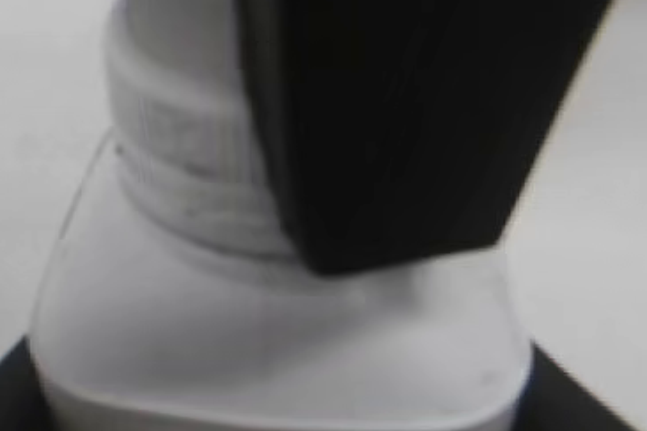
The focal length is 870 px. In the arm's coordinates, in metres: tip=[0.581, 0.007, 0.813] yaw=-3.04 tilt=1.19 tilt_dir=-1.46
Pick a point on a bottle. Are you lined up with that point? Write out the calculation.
Bottle: at (280, 401)
Where the gripper would land, going straight down: (271, 383)
Error right in the image ≈ 0.001 m
Error up in the image ≈ -0.018 m
Image right, in the arm's axes = (cos(yaw), sin(yaw)) = (cos(-3.04), sin(-3.04)) = (-0.995, -0.101)
Image up, in the arm's axes = (-sin(yaw), cos(yaw)) = (0.101, -0.995)
Move = error right * image right + error up * image up = 0.001 * (-0.995, -0.101) + (-0.018) * (0.101, -0.995) = (-0.003, 0.018) m
New position = tip + move = (0.581, 0.007) + (-0.003, 0.018) = (0.578, 0.025) m
Length of the move = sqrt((-0.003)^2 + 0.018^2) = 0.018 m
Lined up (within 0.02 m)? 0.018 < 0.02, so yes
